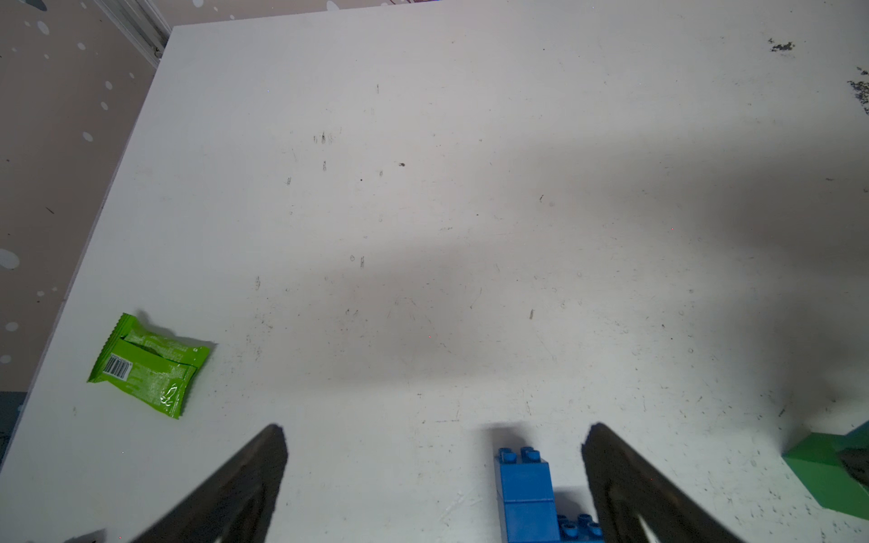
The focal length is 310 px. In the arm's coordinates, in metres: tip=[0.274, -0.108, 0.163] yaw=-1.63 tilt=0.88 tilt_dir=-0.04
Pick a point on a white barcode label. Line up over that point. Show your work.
White barcode label: at (119, 366)
Going straight down, the gripper lands at: (438, 420)
Error right in the picture ≈ -0.258 m
Error up in the picture ≈ 0.039 m
Picture right, in the arm's axes = (cos(yaw), sin(yaw)) = (cos(-1.63), sin(-1.63)) = (-0.059, -0.998)
Picture up, in the arm's axes = (-sin(yaw), cos(yaw)) = (0.998, -0.059)
Move = error right × picture right + error up × picture up = -0.258 × (-0.059, -0.998) + 0.039 × (0.998, -0.059) = (0.054, 0.255) m
New position = tip + move = (0.274, -0.108) + (0.054, 0.255) = (0.328, 0.147) m
Length of the move = √(0.054² + 0.255²) = 0.261 m
Lined up to begin with (within 0.02 m)? 0.261 ≥ 0.02, so no
